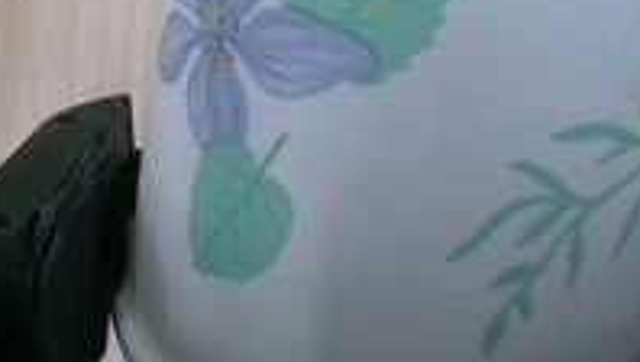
> I'd like to know which is nearer the camera: the surface at (460, 308) or the surface at (8, 63).
The surface at (460, 308)
> Could you estimate how far the surface at (98, 46) is from the camera?
0.201 m
> Distance from camera to the surface at (635, 63): does it exceed 0.09 m? Reply YES or NO.
NO
